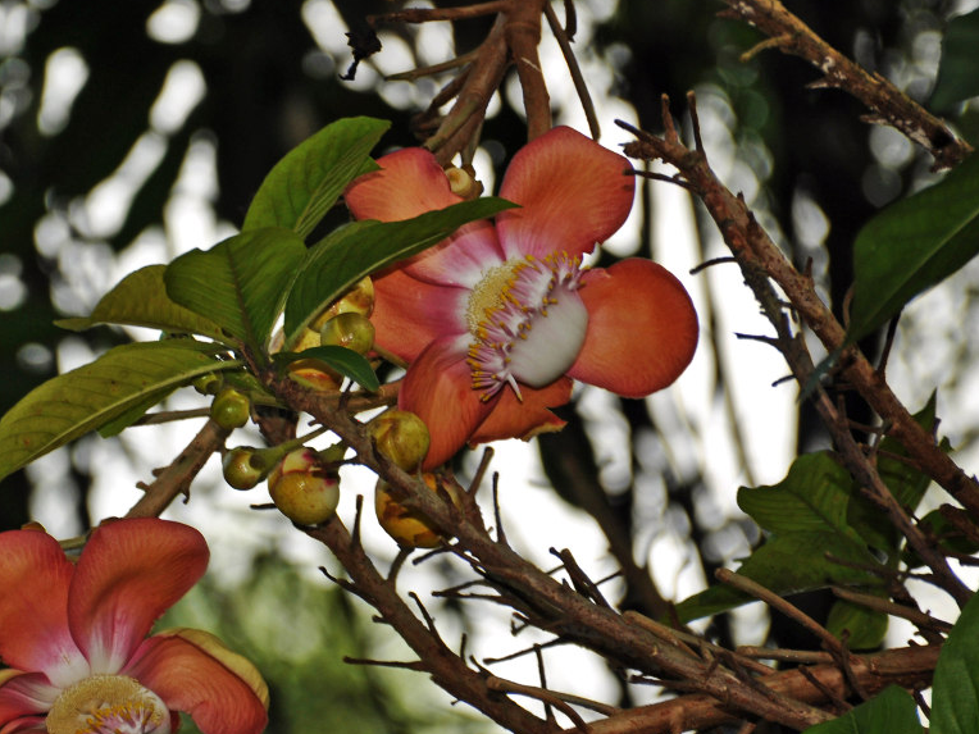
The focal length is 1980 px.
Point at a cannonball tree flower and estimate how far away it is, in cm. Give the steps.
Pixel: (522, 295)
Edge pixels: (373, 286), (692, 309)
Span in the image = √((692 − 373)² + (309 − 286)²) = 320 px
Real span ≈ 9.3 cm
Distance from the camera = focal length × real span / span in the image = 1980 × 9.3 / 320 = 57.5 cm
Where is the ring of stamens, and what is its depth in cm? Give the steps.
Pixel: (513, 315)
Edge pixels: (473, 387), (554, 252)
Span in the image = √((554 − 473)² + (387 − 252)²) = 157 px
Real span ≈ 4.5 cm
Distance from the camera = focal length × real span / span in the image = 1980 × 4.5 / 157 = 56.8 cm
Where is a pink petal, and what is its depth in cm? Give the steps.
Pixel: (131, 584)
Edge pixels: (82, 651), (177, 523)
Span in the image = √((177 − 82)² + (651 − 523)²) = 159 px
Real span ≈ 4.4 cm
Distance from the camera = focal length × real span / span in the image = 1980 × 4.4 / 159 = 54.8 cm
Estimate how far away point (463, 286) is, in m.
0.582
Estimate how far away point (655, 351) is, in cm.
58.6
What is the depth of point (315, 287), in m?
0.500
